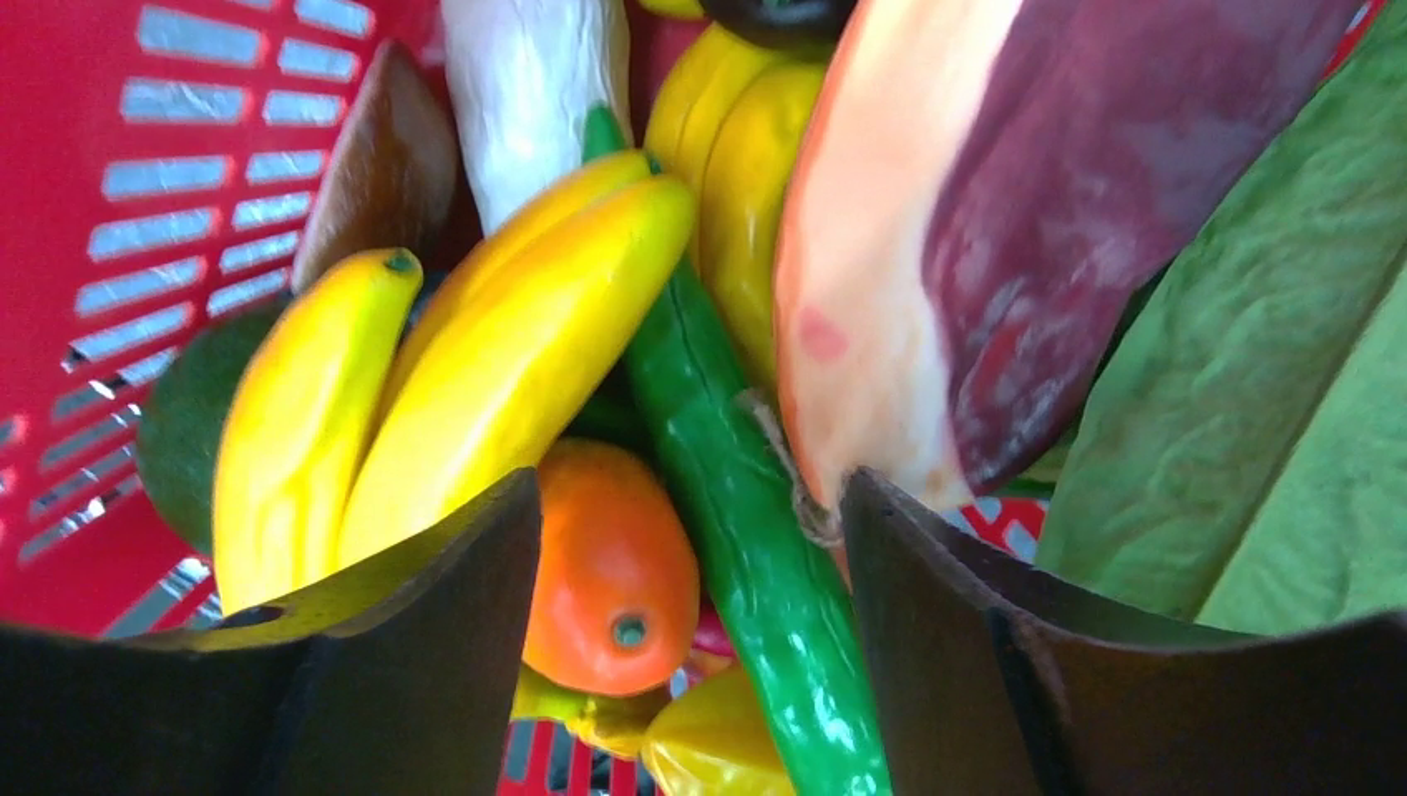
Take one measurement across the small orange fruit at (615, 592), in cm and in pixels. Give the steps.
Physical span ≈ 6.0 cm
Endpoints: (607, 695), (627, 451)
Span in pixels = √((627 - 607)² + (695 - 451)²) = 245 px
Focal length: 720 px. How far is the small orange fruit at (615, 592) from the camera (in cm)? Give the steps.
Distance = focal length × physical span / span in pixels = 720 × 6.0 / 245 = 17.6 cm
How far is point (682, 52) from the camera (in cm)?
21.4
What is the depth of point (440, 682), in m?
0.090
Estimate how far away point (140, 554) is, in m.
0.211
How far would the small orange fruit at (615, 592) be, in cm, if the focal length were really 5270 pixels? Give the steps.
Distance = focal length × physical span / span in pixels = 5270 × 6.0 / 245 = 129.1 cm
